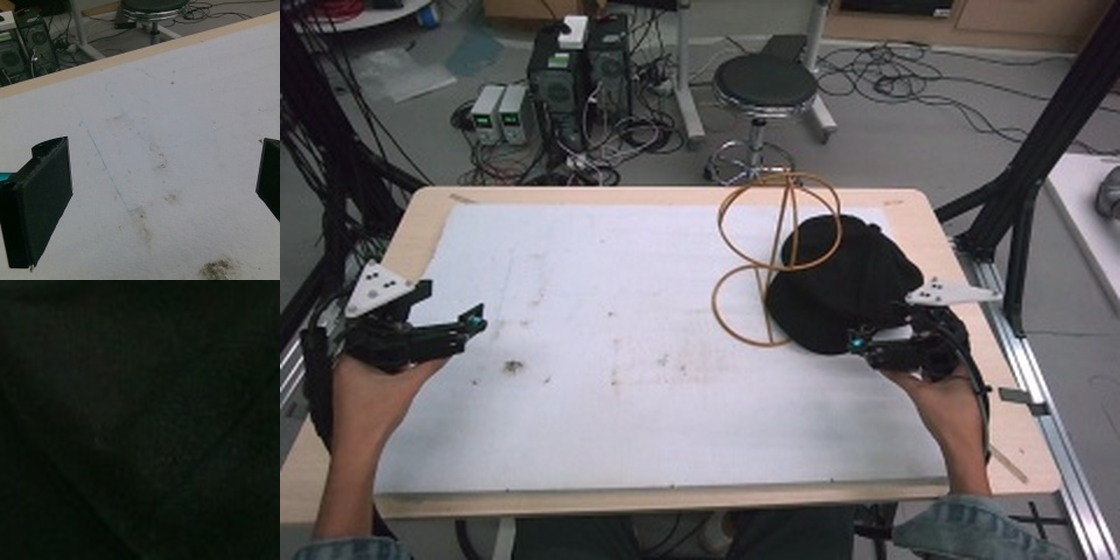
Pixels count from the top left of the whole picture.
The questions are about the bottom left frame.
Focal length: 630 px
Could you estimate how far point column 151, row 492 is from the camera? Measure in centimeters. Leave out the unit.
13.8
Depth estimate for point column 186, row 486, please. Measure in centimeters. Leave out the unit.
13.8
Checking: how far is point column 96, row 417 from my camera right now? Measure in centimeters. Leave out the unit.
14.7
